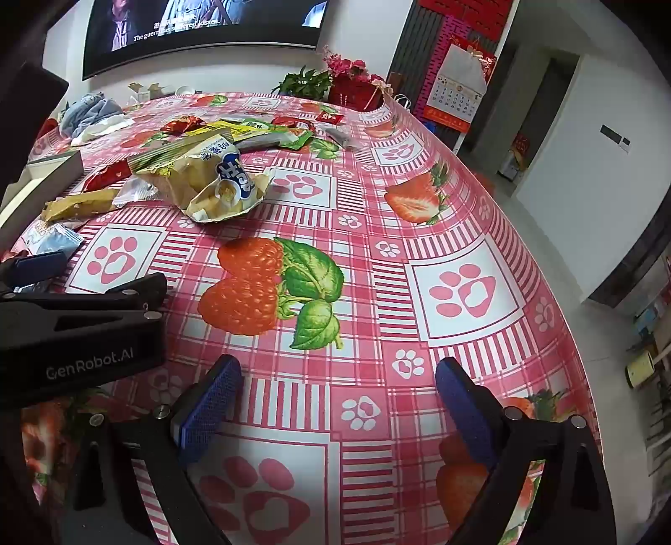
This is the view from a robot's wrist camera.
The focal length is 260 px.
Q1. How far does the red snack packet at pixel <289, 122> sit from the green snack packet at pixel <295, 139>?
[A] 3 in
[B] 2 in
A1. A

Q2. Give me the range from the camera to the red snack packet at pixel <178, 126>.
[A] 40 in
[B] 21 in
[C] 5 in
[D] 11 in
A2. D

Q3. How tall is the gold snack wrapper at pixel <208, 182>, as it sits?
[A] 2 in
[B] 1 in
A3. A

